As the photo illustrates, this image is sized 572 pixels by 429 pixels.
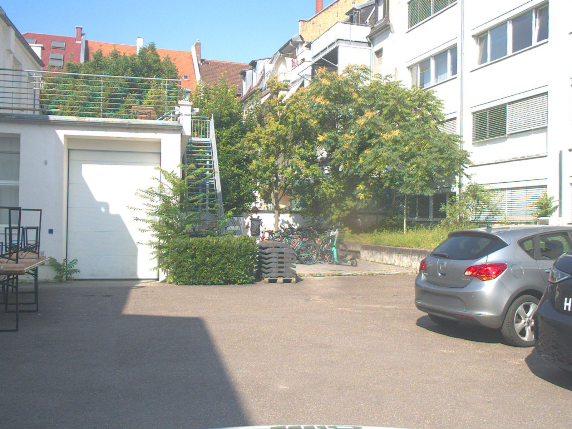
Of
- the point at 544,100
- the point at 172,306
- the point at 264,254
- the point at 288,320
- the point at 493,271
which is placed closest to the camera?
the point at 493,271

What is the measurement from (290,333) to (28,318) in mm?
3805

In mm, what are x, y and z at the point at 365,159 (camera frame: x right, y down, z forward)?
(3096, -2038, 22364)

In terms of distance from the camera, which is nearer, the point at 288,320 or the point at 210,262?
the point at 288,320

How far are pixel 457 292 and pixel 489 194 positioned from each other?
14361 millimetres

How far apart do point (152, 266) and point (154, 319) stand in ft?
24.7

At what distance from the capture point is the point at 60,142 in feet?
48.6

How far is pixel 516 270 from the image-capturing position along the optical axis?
23.7 ft

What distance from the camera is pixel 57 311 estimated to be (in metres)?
9.03

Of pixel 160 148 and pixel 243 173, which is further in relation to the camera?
pixel 243 173

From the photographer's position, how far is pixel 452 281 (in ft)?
25.1

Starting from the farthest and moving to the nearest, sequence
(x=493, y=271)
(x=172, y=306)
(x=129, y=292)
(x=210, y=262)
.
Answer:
(x=210, y=262)
(x=129, y=292)
(x=172, y=306)
(x=493, y=271)

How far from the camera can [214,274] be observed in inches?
535

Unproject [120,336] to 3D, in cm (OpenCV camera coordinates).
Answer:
(-212, 148, 738)

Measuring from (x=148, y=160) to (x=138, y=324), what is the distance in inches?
332

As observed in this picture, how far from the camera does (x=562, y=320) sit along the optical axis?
5429 millimetres

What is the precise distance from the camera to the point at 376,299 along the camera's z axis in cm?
1148

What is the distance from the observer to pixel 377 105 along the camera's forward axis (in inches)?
956

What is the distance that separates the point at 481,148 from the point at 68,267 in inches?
641

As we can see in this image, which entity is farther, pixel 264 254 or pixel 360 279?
pixel 360 279

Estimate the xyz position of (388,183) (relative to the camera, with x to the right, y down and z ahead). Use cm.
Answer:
(431, -123, 2425)

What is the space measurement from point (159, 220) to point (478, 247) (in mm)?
10366

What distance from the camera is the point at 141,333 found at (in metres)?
7.51
